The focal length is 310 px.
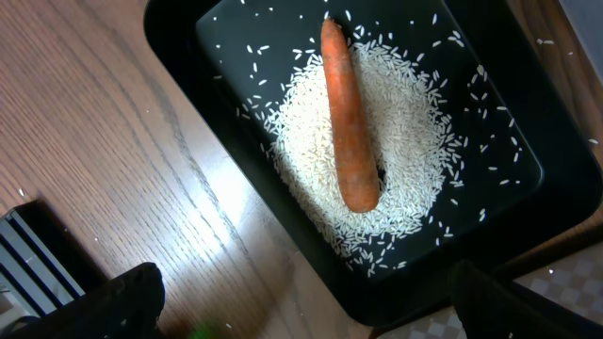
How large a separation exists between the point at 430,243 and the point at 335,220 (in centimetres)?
7.7

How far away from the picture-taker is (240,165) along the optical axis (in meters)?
0.21

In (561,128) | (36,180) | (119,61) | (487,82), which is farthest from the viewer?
(36,180)

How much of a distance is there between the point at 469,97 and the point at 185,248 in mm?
257

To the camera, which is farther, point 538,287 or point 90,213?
point 90,213

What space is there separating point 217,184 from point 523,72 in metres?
0.23

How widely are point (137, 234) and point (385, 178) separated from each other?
217mm

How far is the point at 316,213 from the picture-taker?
0.802ft

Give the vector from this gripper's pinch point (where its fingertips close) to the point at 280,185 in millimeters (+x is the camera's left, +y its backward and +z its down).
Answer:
(17, -145, -21)

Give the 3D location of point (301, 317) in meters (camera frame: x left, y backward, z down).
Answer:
(0.002, -0.270, 0.131)

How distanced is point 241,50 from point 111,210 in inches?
6.99

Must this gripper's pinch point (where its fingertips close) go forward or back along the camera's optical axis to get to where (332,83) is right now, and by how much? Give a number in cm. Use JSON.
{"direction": "forward", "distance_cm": 11.2}

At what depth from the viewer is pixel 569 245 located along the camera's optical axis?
9.26 inches

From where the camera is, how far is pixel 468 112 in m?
0.22

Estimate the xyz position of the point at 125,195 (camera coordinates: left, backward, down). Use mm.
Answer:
(152, -260, 22)

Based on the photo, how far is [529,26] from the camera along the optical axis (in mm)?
208

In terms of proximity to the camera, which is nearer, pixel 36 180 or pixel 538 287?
pixel 538 287

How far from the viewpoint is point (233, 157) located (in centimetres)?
21.0

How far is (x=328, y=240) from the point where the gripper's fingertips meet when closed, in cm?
15.6

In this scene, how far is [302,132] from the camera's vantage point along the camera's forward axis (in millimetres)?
233

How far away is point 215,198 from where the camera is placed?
0.25 metres

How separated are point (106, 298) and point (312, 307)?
22.3 centimetres

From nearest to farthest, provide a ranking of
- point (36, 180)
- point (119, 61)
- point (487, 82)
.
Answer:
point (487, 82) → point (119, 61) → point (36, 180)

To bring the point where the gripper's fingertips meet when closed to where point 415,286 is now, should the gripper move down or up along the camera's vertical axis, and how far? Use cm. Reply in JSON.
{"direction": "down", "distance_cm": 5.6}

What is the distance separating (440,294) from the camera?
21.7cm

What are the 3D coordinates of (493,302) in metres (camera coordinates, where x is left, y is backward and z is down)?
(-0.046, -0.074, 0.032)
